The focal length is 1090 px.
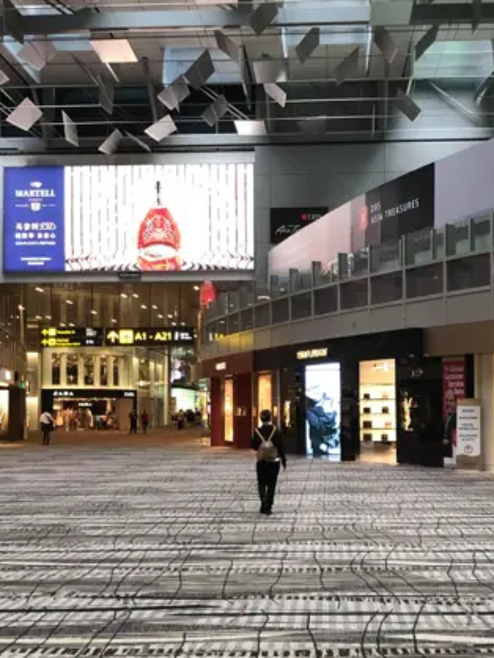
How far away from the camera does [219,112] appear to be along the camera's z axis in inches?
1411

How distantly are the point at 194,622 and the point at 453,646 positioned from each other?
1576 millimetres

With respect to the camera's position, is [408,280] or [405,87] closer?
[408,280]

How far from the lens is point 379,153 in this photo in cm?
4256

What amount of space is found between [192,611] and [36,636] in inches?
44.7

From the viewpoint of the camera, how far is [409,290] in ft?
81.3

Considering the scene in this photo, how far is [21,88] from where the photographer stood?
126 ft

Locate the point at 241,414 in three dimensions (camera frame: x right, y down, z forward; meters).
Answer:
(-0.18, 2.90, 36.72)

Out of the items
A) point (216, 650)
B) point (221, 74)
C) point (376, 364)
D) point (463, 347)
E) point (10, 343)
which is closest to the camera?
point (216, 650)

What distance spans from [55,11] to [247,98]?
373 inches

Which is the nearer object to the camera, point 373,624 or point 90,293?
point 373,624

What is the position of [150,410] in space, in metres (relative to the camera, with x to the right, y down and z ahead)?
(-6.52, 5.48, 73.55)

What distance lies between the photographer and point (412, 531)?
36.8ft

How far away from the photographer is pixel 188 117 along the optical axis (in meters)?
42.0

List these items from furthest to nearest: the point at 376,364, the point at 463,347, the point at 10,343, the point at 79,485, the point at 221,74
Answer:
the point at 10,343
the point at 221,74
the point at 376,364
the point at 463,347
the point at 79,485

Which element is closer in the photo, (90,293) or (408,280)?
(408,280)

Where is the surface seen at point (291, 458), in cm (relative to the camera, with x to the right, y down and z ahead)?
(122, 353, 2952)

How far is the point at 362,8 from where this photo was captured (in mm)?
28042

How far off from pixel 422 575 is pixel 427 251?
16.6m

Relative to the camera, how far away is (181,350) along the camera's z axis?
77092 mm

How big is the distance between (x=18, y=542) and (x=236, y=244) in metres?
31.8

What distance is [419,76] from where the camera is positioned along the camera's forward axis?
36.1 meters

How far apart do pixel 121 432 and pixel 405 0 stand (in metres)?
44.2
